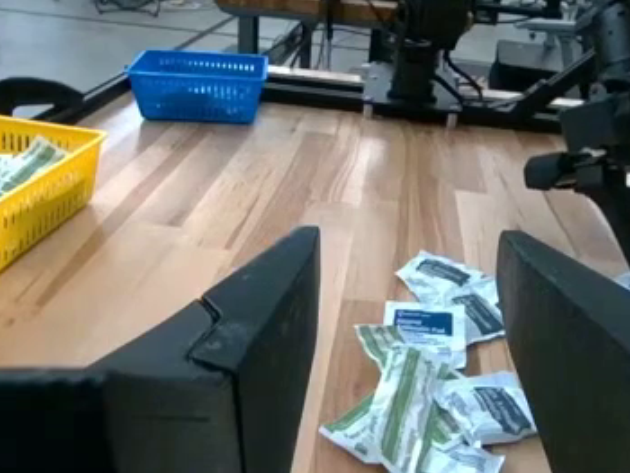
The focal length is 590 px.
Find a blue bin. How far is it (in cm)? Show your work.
Position in the image: (200, 87)
Endpoints: (131, 83), (261, 89)
Size in pixels = √((261 - 131)² + (89 - 83)²) = 130 px
Actual size ≈ 14.3 cm
Depth = focal length · actual size / size in pixels = 590 · 14.3 / 130 = 64.9 cm
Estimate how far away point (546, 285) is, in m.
0.085
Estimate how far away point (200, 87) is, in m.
0.659
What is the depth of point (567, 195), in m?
0.585
